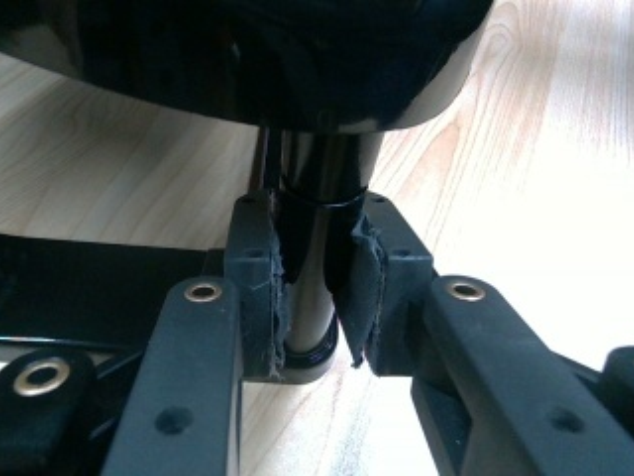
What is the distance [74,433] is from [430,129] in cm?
20.1

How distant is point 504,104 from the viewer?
0.235 meters

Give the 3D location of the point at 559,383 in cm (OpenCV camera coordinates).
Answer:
(3.1, 1.9, 5.7)

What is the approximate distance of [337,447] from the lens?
124mm

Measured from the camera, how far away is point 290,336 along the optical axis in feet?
0.353

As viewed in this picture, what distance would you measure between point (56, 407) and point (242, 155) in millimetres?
151

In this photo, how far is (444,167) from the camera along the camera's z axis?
200mm

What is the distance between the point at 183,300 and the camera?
2.79 inches

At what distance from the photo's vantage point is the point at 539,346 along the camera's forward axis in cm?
6.5

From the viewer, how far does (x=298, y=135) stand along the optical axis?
78mm

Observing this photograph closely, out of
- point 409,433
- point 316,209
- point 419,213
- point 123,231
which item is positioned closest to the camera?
point 316,209

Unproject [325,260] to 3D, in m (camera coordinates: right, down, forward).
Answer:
(0.002, 0.005, 0.095)

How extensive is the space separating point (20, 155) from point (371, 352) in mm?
176

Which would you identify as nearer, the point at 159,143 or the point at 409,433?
the point at 409,433

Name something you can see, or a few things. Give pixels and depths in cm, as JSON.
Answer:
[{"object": "glossy black upright post", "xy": [317, 246], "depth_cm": 9.2}]

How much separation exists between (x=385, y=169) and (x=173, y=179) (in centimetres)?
9.3

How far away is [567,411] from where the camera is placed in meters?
0.053

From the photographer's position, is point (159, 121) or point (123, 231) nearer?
point (123, 231)
